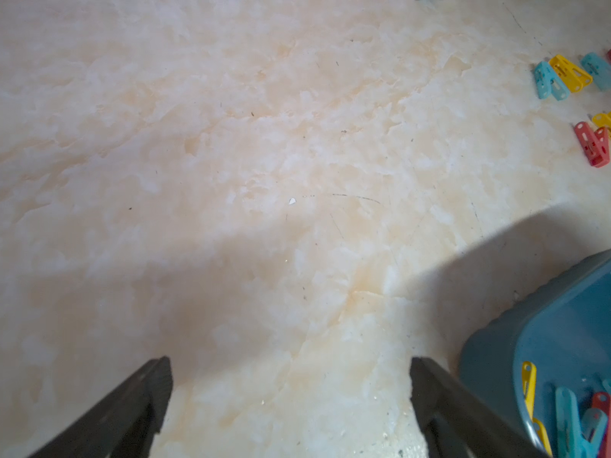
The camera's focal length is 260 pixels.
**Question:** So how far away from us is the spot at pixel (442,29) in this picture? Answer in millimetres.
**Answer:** 369 mm

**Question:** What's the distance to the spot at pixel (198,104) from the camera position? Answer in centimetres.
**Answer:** 25.4 cm

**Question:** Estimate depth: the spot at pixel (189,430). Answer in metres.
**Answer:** 0.167 m

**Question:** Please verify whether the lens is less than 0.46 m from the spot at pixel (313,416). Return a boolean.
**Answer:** true

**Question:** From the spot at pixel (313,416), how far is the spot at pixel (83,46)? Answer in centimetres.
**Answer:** 39.3 cm

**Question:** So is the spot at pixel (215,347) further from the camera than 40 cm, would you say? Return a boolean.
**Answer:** false

